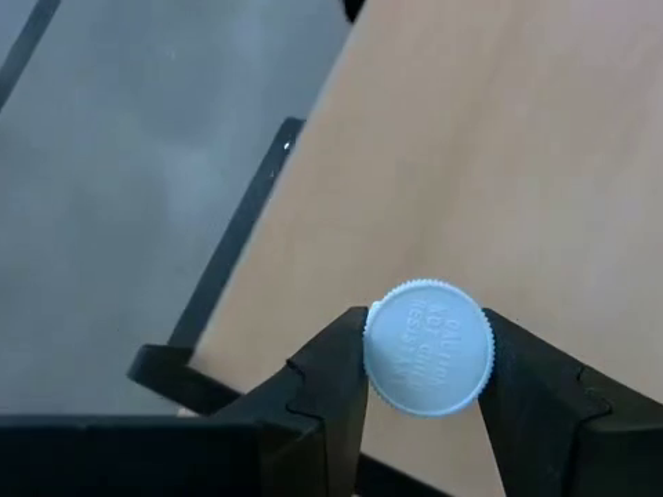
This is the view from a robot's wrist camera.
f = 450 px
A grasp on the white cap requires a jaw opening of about 0.025 m.
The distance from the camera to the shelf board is 0.159 m.
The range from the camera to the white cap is 0.084 m.
